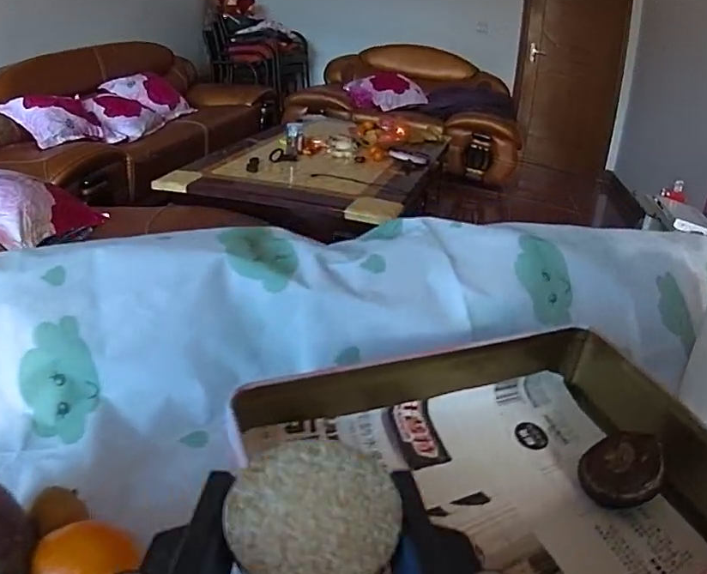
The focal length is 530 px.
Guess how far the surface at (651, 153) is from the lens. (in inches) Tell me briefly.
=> Along the camera's viewing axis, the surface at (651, 153) is 129 inches out.
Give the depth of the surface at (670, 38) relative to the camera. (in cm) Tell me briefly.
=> The camera sees the surface at (670, 38) at a depth of 290 centimeters.
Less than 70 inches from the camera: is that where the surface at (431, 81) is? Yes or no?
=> no
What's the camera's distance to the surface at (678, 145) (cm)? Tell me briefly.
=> The depth of the surface at (678, 145) is 284 centimeters.
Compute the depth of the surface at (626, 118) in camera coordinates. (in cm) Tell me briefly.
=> The estimated depth of the surface at (626, 118) from the camera is 379 centimeters.
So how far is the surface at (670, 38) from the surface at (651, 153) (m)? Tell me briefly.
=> The 3D distance between the surface at (670, 38) and the surface at (651, 153) comes to 0.88 meters.
